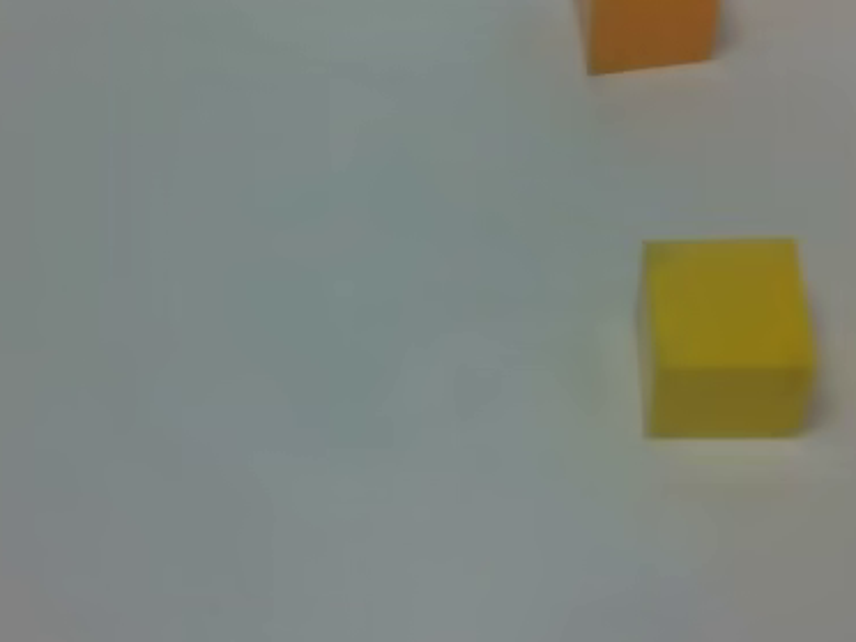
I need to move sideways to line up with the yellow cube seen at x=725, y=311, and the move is 0.100 m to the right.
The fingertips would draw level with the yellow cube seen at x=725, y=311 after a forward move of 0.210 m.
